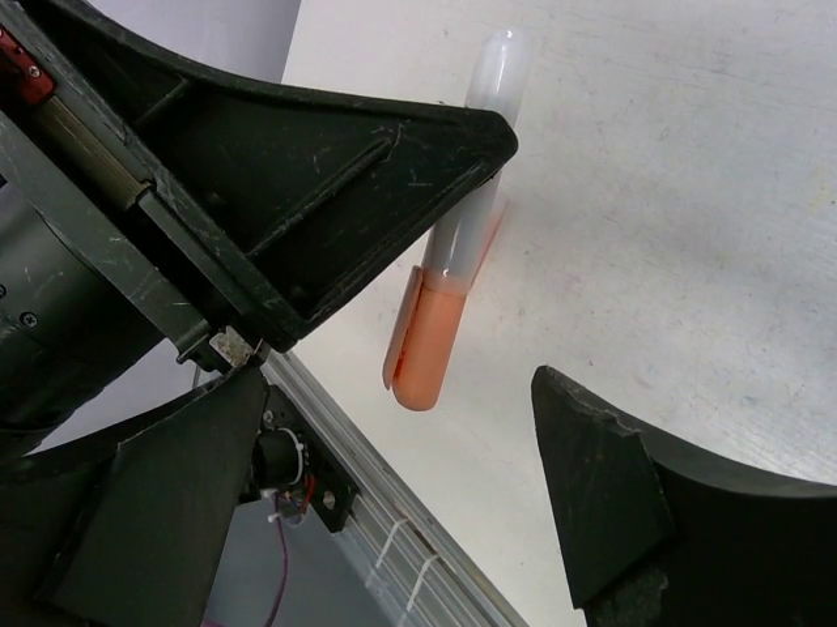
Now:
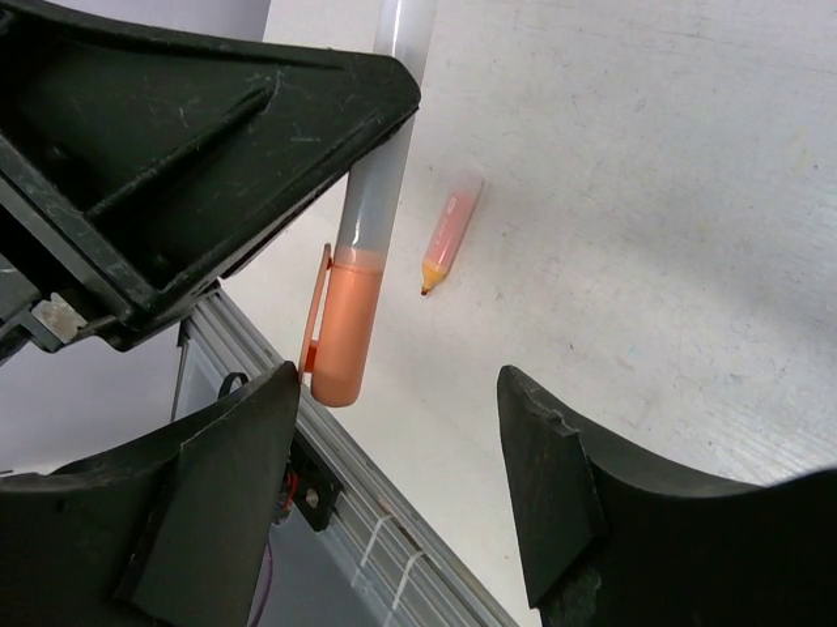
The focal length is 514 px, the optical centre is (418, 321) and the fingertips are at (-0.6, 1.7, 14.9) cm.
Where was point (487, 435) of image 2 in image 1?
[506, 445]
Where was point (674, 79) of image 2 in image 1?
[697, 111]
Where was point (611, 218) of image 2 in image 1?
[633, 242]
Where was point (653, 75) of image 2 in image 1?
[677, 106]
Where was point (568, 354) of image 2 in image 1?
[587, 370]
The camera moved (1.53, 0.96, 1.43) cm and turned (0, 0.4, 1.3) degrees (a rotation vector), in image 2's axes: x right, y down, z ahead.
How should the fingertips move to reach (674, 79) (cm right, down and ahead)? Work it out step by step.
In image 1: (697, 111)
Lens distortion: small
Without the rotation = (697, 111) rotated by (0, -0.4, -1.3) degrees = (688, 106)
Parallax in y = 106 - 79 = 27 px
Pixels from centre = 106 - 321 = -215 px
Depth = (focal length · move down - pixels from centre · move ahead) / parallax = (514 · 0.96 - (-215) · 1.43) / 27 = (493.44 - (-307.45)) / 27 = 800.89 / 27 = 29.7 cm
Right of the camera ≈ 15.0 cm
Down from the camera ≈ -14.2 cm
From the fingertips = (right, down, depth) - fingertips = (15.0, -14.2, 29.7) - (-0.6, 1.7, 14.9) = (15.6, -15.9, 14.8) cm
Between the fingers? no
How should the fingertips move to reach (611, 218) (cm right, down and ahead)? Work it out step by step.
In image 1: (633, 242)
Lens distortion: small
Without the rotation = (633, 242) rotated by (0, -0.4, -1.3) degrees = (627, 237)
Parallax in y = 237 - 218 = 19 px
Pixels from centre = 237 - 321 = -84 px
Depth = (focal length · move down - pixels from centre · move ahead) / parallax = (514 · 0.96 - (-84) · 1.43) / 19 = (493.44 - (-120.12)) / 19 = 613.56 / 19 = 32.3 cm
Right of the camera = (x - centre x) · depth / focal length = (611 - 418) · 32.3 / 514 = 12.1 cm
Down from the camera = (y - centre y) · depth / focal length = (218 - 321) · 32.3 / 514 = -6.5 cm
From the fingertips = (right, down, depth) - fingertips = (12.1, -6.5, 32.3) - (-0.6, 1.7, 14.9) = (12.7, -8.2, 17.4) cm
Between the fingers? no
